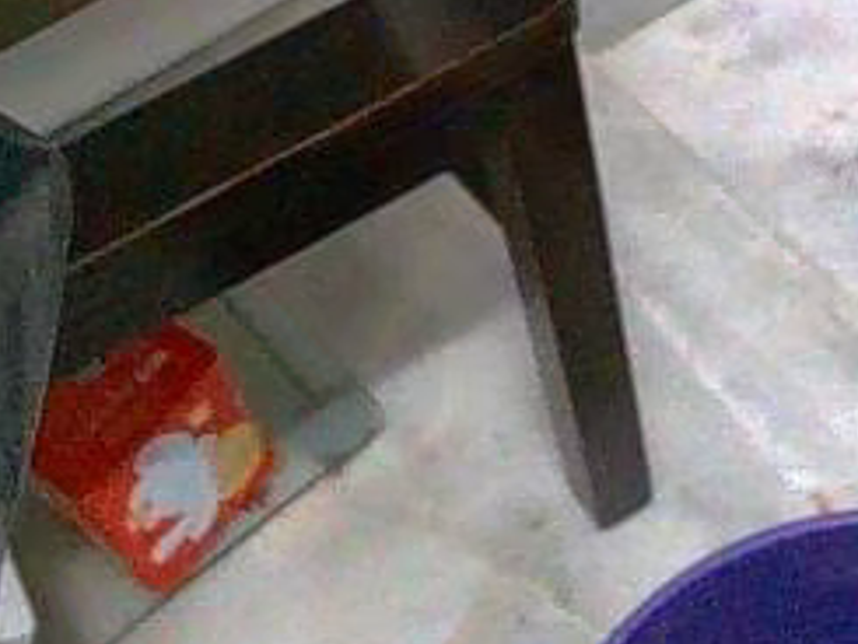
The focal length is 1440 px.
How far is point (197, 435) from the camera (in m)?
0.749
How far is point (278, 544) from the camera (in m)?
0.883
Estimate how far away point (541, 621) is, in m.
0.812
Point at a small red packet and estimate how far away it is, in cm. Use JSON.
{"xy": [155, 453], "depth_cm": 73.0}
